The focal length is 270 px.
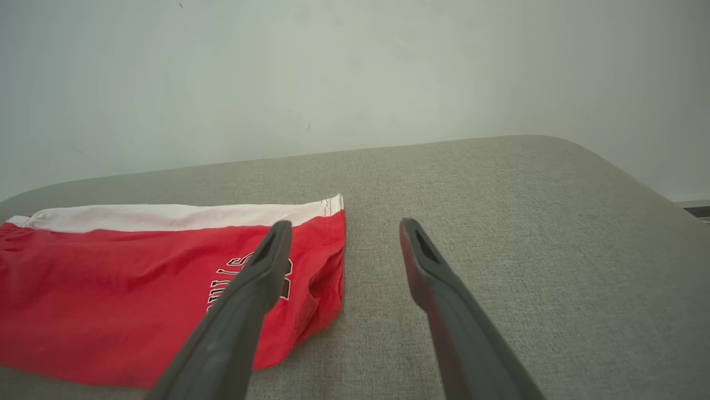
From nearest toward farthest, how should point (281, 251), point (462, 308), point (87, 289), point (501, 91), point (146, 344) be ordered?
point (462, 308) < point (281, 251) < point (146, 344) < point (87, 289) < point (501, 91)

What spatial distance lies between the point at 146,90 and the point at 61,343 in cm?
52.8

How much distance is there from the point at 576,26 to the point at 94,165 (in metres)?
1.026

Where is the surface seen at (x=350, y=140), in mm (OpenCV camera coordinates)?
(-6, -124, 573)

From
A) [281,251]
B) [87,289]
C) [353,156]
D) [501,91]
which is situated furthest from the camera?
[501,91]

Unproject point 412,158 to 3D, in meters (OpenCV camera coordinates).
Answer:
(0.082, -0.056, 0.375)

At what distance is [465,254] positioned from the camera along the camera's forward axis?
21.8 centimetres

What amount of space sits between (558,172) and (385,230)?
0.755 ft

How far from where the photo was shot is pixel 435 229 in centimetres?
24.5

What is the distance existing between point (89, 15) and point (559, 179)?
0.785 metres

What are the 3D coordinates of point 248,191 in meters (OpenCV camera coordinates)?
(-0.129, -0.009, 0.332)

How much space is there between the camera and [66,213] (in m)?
0.239

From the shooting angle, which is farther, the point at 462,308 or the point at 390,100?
the point at 390,100

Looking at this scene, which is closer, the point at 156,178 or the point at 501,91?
the point at 156,178

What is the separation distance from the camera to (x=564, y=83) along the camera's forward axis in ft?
1.634

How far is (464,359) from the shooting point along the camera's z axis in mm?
59

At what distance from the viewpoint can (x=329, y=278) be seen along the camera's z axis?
0.193 metres

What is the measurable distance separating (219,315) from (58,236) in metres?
0.273

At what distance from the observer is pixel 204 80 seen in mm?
511

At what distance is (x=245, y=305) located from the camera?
0.071 m

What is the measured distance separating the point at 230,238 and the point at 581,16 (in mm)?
636

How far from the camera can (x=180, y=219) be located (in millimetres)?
248

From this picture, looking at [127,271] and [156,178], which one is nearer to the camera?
[127,271]
